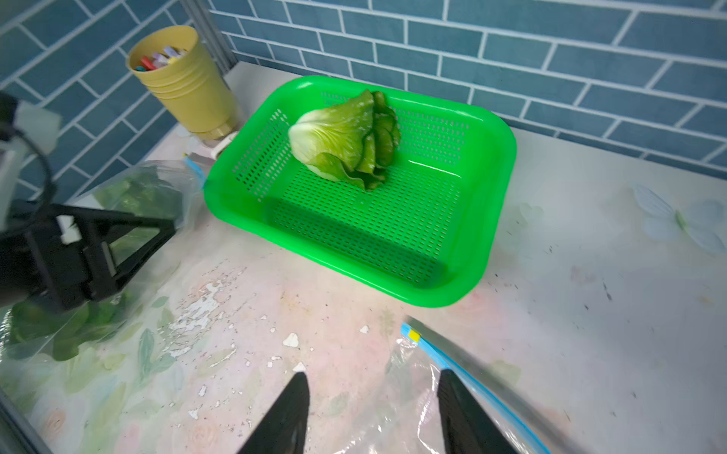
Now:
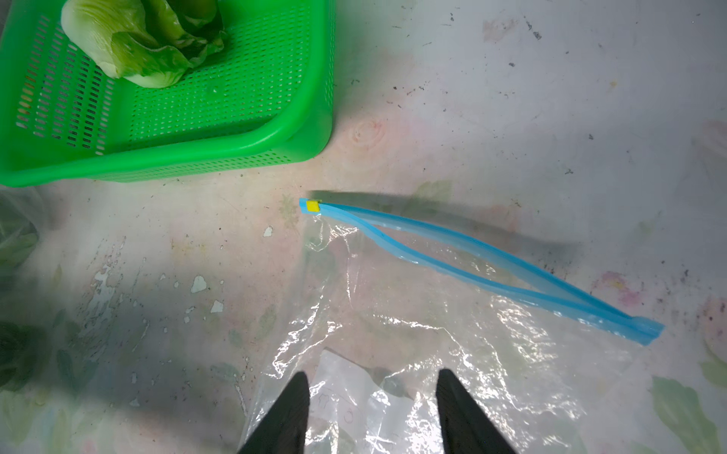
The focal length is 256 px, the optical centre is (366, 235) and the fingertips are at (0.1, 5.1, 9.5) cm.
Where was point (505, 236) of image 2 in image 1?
[552, 440]
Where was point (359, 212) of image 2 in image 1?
[446, 358]
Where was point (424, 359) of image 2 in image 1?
out of view
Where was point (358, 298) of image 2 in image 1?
[422, 427]
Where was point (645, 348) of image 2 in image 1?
out of view
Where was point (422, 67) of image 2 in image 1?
[520, 272]
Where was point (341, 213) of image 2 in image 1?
[432, 352]
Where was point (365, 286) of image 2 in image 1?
[431, 420]
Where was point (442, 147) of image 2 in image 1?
[520, 339]
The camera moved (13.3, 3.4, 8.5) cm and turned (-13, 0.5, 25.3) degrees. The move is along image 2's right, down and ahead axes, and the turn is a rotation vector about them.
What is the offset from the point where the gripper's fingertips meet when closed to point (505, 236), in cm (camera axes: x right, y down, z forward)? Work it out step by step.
Match in image 1: (552, 440)
Lens distortion: small
Without the rotation = (552, 440) rotated by (13, -0.5, -25.3) degrees = (580, 276)
Disparity in x = 580 - 505 = 75 px
Pixels from centre = 580 - 366 = 214 px
Depth = (focal length × move right - pixels from centre × move ahead) / disparity = (256 × 13.3 - 214 × 8.5) / 75 = (3404.8 - 1819) / 75 = 1585.8 / 75 = 21.1 cm
Right of the camera = (x - centre x) × depth / focal length = (505 - 366) × 21.1 / 256 = 11.5 cm
Down from the camera = (y - centre y) × depth / focal length = (236 - 235) × 21.1 / 256 = 0.1 cm
From the fingertips = (right, down, depth) - fingertips = (11.5, 0.1, 21.1) - (0.1, 5.1, 9.5) = (11.4, -5.0, 11.6) cm
Between the fingers? no
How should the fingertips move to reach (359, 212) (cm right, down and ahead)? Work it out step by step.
Match in image 1: (446, 358)
Lens distortion: small
Without the rotation = (446, 358) rotated by (13, -0.5, -25.3) degrees = (469, 253)
Disparity in x = 469 - 359 = 110 px
Pixels from centre = 469 - 366 = 103 px
Depth = (focal length × move right - pixels from centre × move ahead) / disparity = (256 × 13.3 - 103 × 8.5) / 110 = (3404.8 - 875.5) / 110 = 2529.3 / 110 = 23.0 cm
Right of the camera ≈ -0.6 cm
Down from the camera ≈ -1.9 cm
From the fingertips = (right, down, depth) - fingertips = (-0.6, -1.9, 23.0) - (0.1, 5.1, 9.5) = (-0.7, -7.0, 13.5) cm
Between the fingers? no
